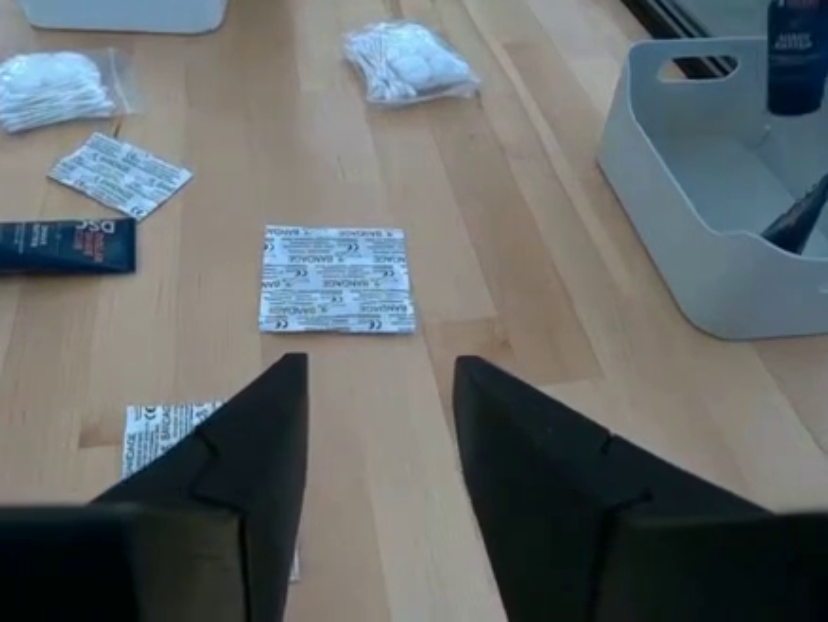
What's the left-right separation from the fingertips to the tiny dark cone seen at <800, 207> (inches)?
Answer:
8.7 in right.
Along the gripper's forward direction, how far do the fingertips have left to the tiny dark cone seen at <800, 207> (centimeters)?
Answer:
Close to 19.7 cm.
